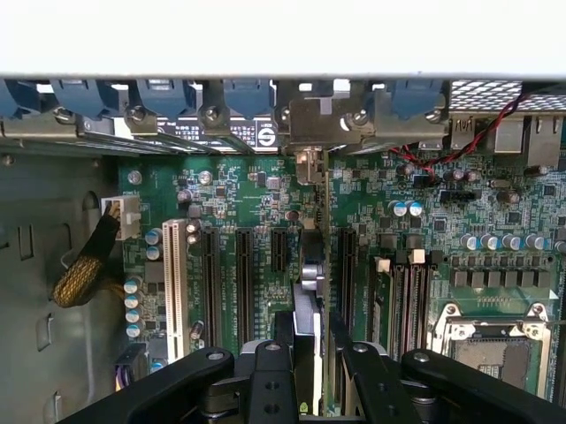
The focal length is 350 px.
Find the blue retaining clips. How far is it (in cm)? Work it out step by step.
Pixel: (248, 93)
Endpoints: (225, 98), (273, 98)
Size in the image = 273 − 225 = 48 px
Actual size ≈ 1.2 cm
Depth = focal length × actual size ÷ size in the image = 350 × 1.2 ÷ 48 = 8.8 cm
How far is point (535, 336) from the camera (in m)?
0.216
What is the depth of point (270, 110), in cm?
9.0
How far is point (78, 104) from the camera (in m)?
0.084
